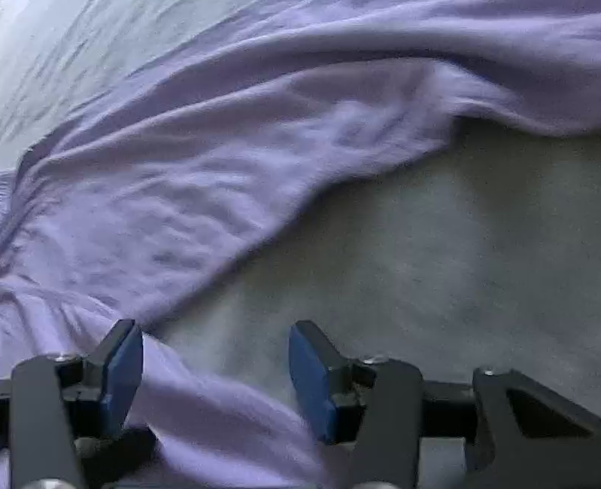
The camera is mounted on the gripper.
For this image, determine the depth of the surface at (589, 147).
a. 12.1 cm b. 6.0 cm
a
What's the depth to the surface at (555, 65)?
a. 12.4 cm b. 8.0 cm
a
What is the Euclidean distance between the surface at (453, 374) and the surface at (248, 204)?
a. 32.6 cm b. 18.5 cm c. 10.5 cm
c
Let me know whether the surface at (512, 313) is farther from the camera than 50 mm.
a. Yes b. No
a
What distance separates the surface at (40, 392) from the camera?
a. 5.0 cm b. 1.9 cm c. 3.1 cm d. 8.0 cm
d
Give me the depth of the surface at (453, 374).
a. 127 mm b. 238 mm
a
